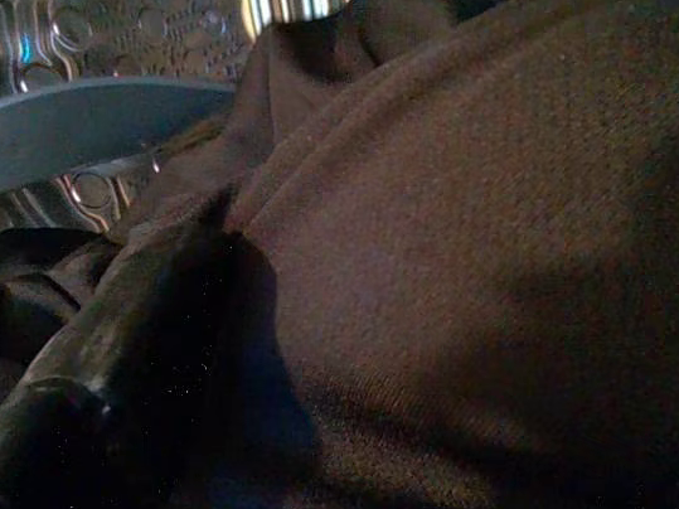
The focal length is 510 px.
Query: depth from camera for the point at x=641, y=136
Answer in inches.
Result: Approximately 2.6 in.
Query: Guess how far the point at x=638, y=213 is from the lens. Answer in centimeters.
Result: About 6.5 cm.
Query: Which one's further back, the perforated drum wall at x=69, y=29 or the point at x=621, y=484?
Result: Probably the perforated drum wall at x=69, y=29.
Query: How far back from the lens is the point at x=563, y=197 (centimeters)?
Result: 6.7 cm, roughly.
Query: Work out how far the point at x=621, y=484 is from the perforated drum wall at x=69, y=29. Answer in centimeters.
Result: Estimated: 38.8 cm.
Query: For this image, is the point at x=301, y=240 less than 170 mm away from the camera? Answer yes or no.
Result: yes
